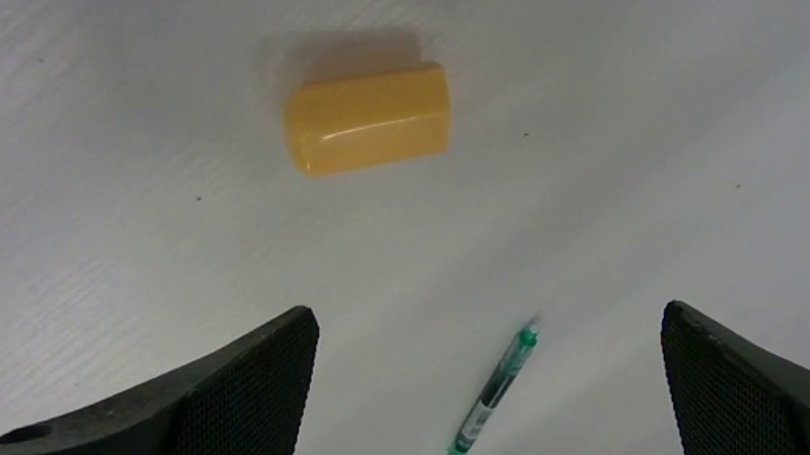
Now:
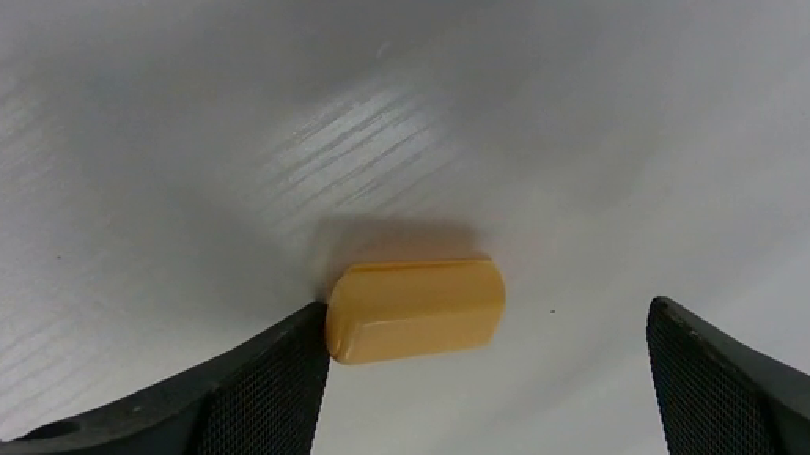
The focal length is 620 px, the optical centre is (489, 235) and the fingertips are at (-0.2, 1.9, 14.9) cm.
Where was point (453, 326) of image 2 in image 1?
[409, 129]
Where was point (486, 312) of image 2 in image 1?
[439, 114]
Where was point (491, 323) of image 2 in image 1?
[446, 128]
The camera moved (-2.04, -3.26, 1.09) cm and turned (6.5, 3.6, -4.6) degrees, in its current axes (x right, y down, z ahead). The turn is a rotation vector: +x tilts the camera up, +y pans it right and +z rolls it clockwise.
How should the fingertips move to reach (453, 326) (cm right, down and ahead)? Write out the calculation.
In image 1: (409, 129)
Lens distortion: small
Without the rotation = (409, 129) rotated by (-6.5, -3.6, 4.6) degrees = (376, 192)
Shift in y = 192 - 326 = -134 px
Pixels from centre = 192 - 235 = -43 px
Depth = (focal length * move down - pixels from centre * move ahead) / shift = (620 * (-3.26) - (-43) * 1.09) / (-134) = (-2021.2 - (-46.87)) / (-134) = -1974.33 / (-134) = 14.7 cm
Right of the camera = (x - centre x) * depth / focal length = (453 - 489) * 14.7 / 620 = -0.9 cm
Down from the camera = (y - centre y) * depth / focal length = (326 - 235) * 14.7 / 620 = 2.2 cm
From the fingertips = (right, down, depth) - fingertips = (-0.9, 2.2, 14.7) - (-0.2, 1.9, 14.9) = (-0.7, 0.3, -0.2) cm
Would the fingertips close on that exact spot? yes
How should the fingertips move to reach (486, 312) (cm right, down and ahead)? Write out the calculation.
In image 1: (439, 114)
Lens distortion: small
Without the rotation = (439, 114) rotated by (-6.5, -3.6, 4.6) degrees = (408, 180)
Shift in y = 180 - 312 = -132 px
Pixels from centre = 180 - 235 = -55 px
Depth = (focal length * move down - pixels from centre * move ahead) / shift = (620 * (-3.26) - (-55) * 1.09) / (-132) = (-2021.2 - (-59.95)) / (-132) = -1961.25 / (-132) = 14.9 cm
Right of the camera = (x - centre x) * depth / focal length = (486 - 489) * 14.9 / 620 = -0.1 cm
Down from the camera = (y - centre y) * depth / focal length = (312 - 235) * 14.9 / 620 = 1.9 cm
From the fingertips = (right, down, depth) - fingertips = (-0.1, 1.9, 14.9) - (-0.2, 1.9, 14.9) = (0.1, 0.0, 0.0) cm
Would the fingertips close on that exact spot? yes
